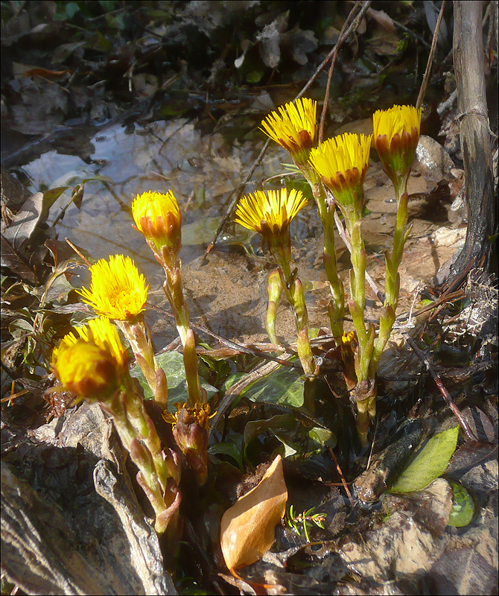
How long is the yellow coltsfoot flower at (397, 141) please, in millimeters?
33 millimetres
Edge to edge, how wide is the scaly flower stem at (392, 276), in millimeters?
5 millimetres
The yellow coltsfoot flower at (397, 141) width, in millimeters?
16 millimetres
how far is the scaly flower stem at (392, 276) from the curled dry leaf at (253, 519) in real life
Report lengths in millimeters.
102 millimetres
